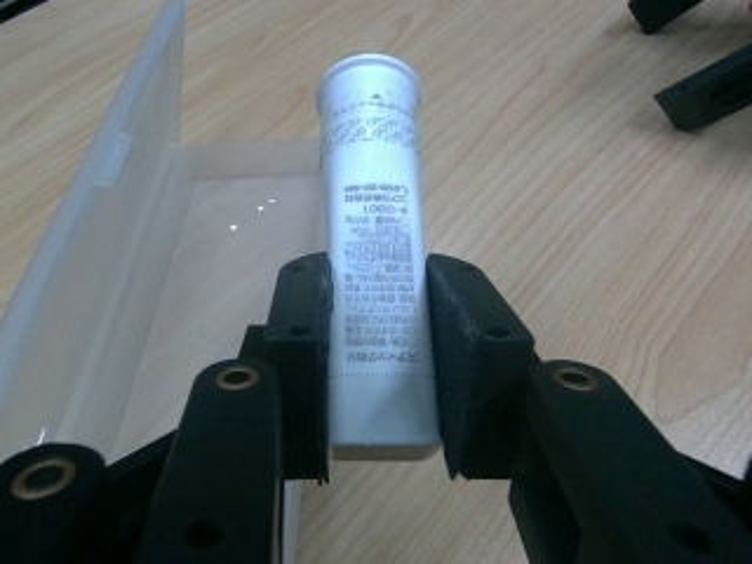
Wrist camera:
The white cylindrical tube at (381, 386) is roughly 1.9 centimetres across.
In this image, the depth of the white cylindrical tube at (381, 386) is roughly 9.2 centimetres.
